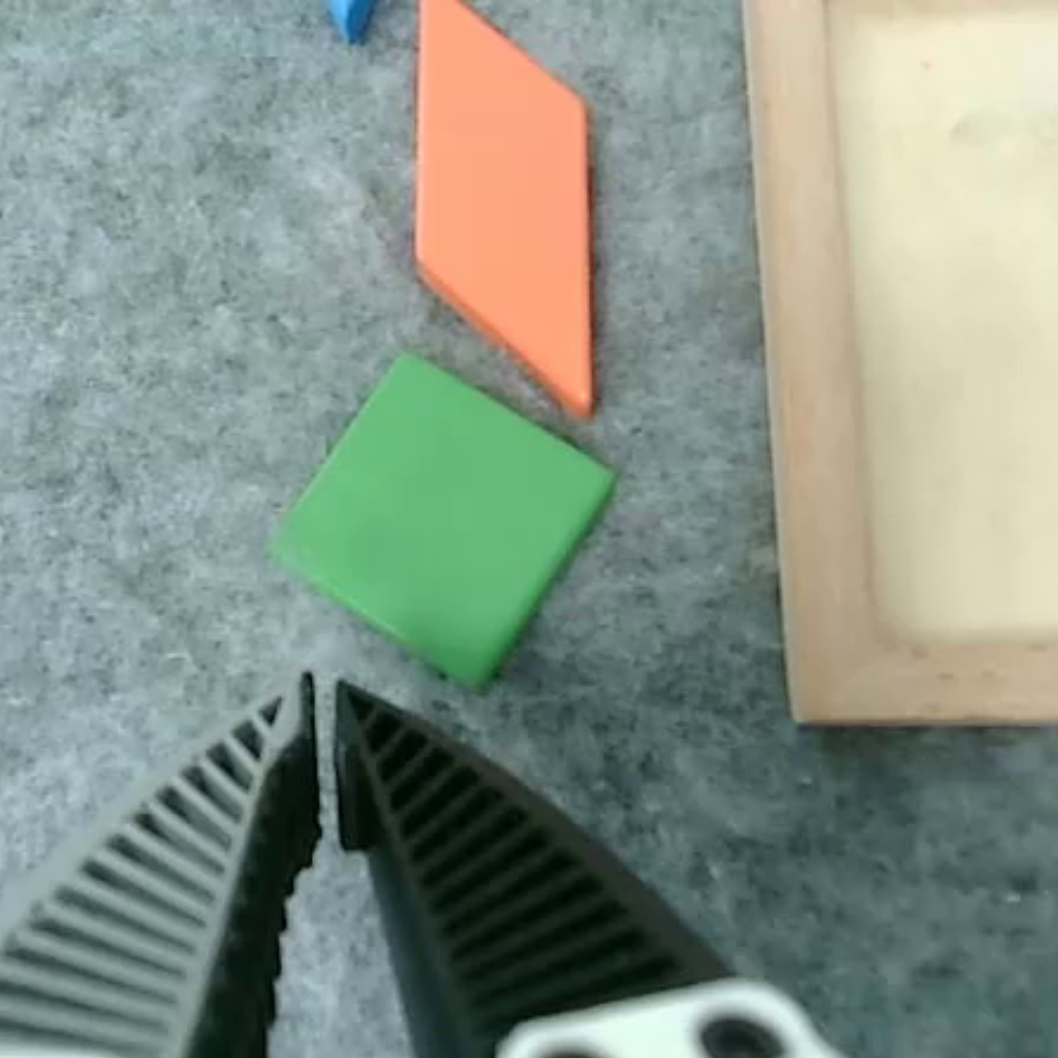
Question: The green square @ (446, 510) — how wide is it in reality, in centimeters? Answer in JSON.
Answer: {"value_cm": 3.5}

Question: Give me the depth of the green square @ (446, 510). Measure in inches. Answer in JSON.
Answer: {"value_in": 5.8}

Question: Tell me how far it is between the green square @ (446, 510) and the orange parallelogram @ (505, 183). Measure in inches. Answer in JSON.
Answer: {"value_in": 2.0}

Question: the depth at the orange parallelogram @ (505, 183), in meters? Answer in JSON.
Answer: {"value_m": 0.157}

